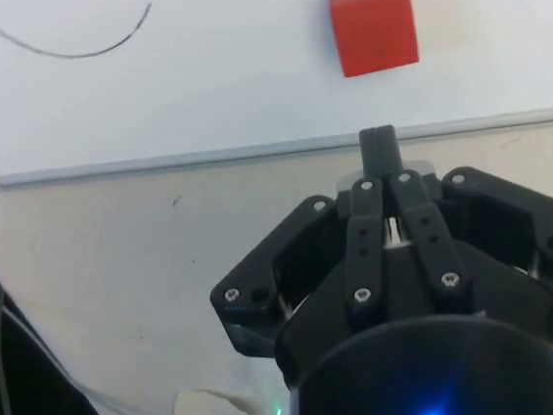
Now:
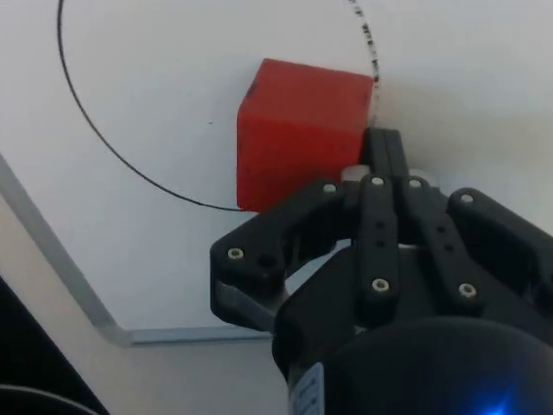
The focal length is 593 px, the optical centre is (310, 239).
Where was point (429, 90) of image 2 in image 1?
out of view
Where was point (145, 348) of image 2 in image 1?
[12, 196]
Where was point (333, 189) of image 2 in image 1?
moved
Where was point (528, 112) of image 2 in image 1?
out of view
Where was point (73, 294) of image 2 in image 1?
out of view
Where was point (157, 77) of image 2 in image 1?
out of view
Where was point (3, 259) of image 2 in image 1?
out of view
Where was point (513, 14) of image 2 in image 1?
out of view
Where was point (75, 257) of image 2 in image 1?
out of view
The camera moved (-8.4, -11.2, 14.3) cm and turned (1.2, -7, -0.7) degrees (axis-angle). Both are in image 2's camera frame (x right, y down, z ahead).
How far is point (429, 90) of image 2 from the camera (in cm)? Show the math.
Same point in image 1: out of view, so can't triangulate
Estimated depth ≈ 26.4 cm
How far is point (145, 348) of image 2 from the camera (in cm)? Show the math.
Same point in image 1: (12, 196)
Lens distortion: small
With the camera's turn undone = (12, 196) rotated by (-1.2, 7, 0.7) degrees = (99, 207)
Parallax in y = 207 − 348 = -141 px
Pixels from centre = 207 − 239 = -32 px
Depth = (focal length × move down − pixels from centre × move ahead) / parallax = (593 × (-11.2) − (-32) × 14.3) / (-141) = (-6641.6 − (-457.6)) / (-141) = -6184 / (-141) = 43.9 cm
